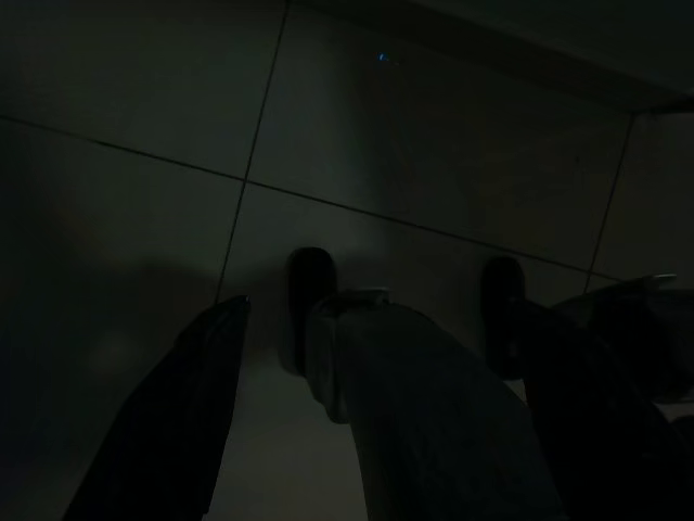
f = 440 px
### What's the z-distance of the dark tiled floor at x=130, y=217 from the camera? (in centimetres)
56.1

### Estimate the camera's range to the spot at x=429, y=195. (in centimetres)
61.1

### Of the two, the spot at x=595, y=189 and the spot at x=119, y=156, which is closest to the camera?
spot at x=119, y=156

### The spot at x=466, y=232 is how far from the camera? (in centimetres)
62.1

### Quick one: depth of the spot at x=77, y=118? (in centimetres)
54.5

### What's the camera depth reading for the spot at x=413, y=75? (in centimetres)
59.3

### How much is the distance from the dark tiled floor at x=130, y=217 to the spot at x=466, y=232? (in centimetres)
45.7

